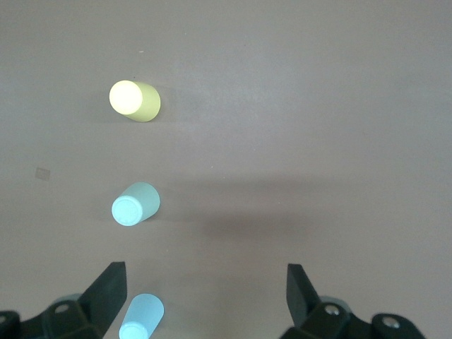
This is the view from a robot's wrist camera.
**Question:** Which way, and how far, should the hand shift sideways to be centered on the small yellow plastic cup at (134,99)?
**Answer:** 138 millimetres to the left, approximately.

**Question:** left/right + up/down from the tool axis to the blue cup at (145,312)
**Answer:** Translate 146 millimetres to the left and 256 millimetres down.

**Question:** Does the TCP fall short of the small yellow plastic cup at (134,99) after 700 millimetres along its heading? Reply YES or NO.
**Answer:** NO.

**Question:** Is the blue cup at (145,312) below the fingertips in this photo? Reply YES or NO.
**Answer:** YES.

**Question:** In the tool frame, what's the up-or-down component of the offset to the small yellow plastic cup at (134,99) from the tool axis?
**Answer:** Jog 142 millimetres up.

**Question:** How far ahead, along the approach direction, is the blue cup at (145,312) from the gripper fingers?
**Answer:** 336 millimetres along the approach axis.

